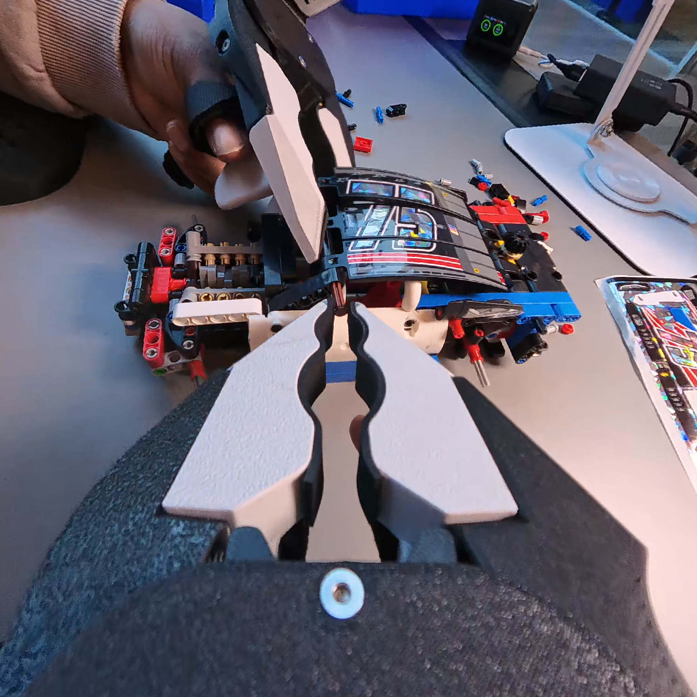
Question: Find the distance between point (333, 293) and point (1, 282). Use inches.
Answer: It's about 8 inches.

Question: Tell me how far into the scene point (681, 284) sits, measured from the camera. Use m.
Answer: I'd estimate 0.28 metres.

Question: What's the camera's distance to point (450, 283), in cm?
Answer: Somewhere near 18 centimetres.

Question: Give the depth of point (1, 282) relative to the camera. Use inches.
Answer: Roughly 8 inches from the viewpoint.

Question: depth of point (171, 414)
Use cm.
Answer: It's roughly 8 centimetres from the lens.

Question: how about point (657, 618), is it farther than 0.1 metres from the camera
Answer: yes

